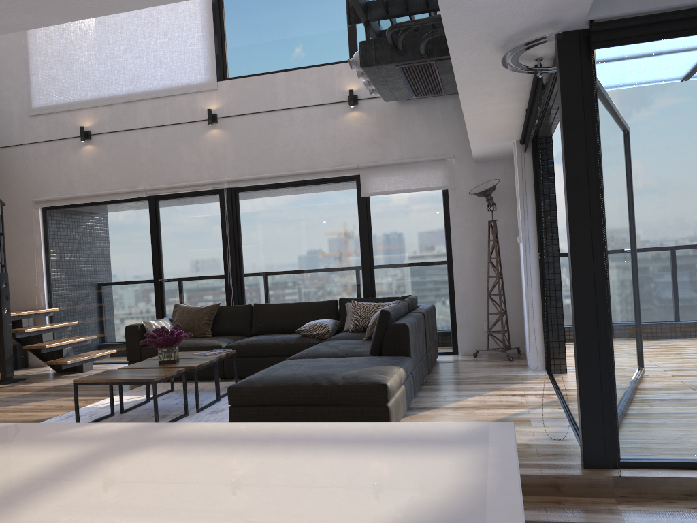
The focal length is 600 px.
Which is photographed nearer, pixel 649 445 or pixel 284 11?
pixel 649 445

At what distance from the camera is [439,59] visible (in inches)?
171

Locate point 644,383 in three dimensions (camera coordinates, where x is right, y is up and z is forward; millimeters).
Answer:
(1375, -522, 2806)

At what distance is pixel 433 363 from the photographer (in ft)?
19.1

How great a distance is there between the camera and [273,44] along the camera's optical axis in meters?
7.00

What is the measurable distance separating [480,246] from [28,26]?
4.72 meters

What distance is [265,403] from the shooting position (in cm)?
360

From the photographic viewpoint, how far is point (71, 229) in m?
7.70

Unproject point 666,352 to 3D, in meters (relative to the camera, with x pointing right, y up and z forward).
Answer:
(1.47, -0.38, 2.78)

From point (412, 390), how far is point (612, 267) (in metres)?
1.87

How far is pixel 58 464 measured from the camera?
3.41 feet

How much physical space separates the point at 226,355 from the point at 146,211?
10.1 feet

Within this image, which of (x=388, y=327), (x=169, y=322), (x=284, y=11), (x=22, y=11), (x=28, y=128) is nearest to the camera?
(x=22, y=11)

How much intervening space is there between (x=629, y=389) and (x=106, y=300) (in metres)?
6.47

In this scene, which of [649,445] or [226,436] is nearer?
[226,436]

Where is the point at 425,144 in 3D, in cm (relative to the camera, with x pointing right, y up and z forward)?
(84, 137, 654)

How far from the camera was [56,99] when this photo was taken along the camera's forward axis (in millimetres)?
7624

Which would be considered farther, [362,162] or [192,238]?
[192,238]

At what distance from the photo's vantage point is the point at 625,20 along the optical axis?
2668mm

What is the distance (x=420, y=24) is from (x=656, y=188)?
1847 mm

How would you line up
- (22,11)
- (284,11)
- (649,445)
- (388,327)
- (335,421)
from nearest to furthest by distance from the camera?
(22,11) < (649,445) < (335,421) < (388,327) < (284,11)

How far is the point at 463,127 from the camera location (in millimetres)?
6443

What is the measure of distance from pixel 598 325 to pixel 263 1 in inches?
229
